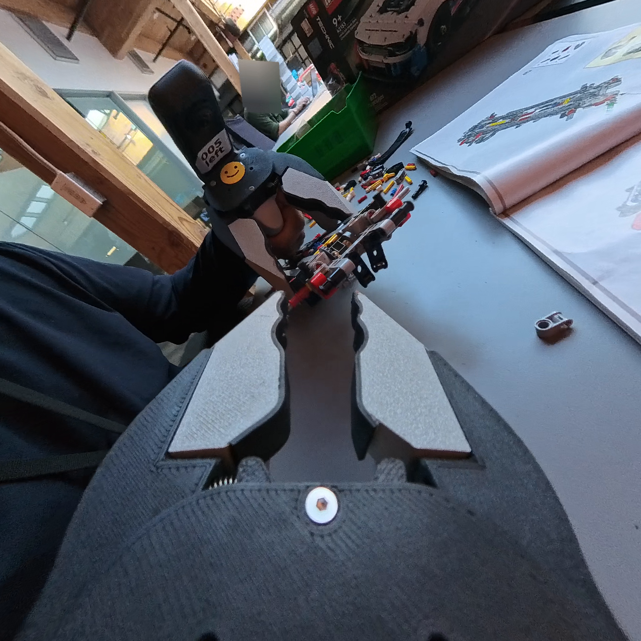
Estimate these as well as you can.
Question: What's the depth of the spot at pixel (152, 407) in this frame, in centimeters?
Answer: 7.3 centimeters.

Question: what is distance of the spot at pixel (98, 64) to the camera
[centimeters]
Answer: 353.7 centimeters.

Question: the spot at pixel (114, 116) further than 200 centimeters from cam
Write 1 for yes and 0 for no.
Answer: 1

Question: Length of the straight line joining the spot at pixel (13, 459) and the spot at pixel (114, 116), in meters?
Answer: 5.286 meters.

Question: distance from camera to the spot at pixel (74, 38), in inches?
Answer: 133.3 inches.

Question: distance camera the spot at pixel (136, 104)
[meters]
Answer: 3.993 meters.

